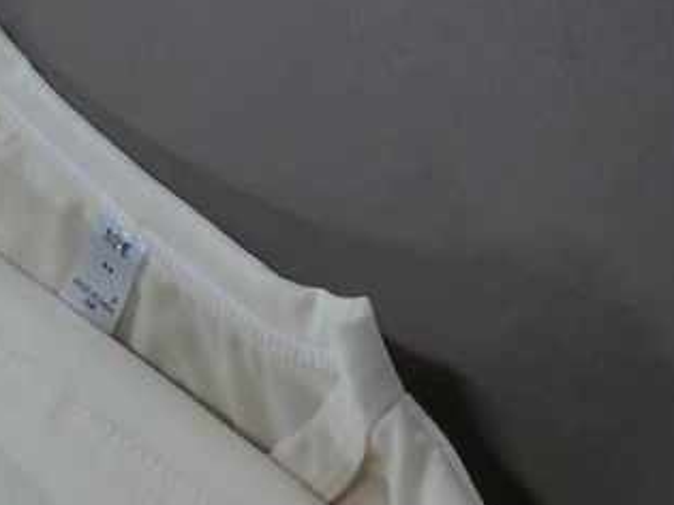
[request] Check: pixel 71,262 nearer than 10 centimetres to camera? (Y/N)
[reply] N
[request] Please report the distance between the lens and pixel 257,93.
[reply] ~23.9 centimetres
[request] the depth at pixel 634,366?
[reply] ~18.9 centimetres
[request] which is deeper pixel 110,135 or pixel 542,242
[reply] pixel 110,135
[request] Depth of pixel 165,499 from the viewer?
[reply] ~22.4 centimetres
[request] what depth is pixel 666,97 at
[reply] ~18.9 centimetres
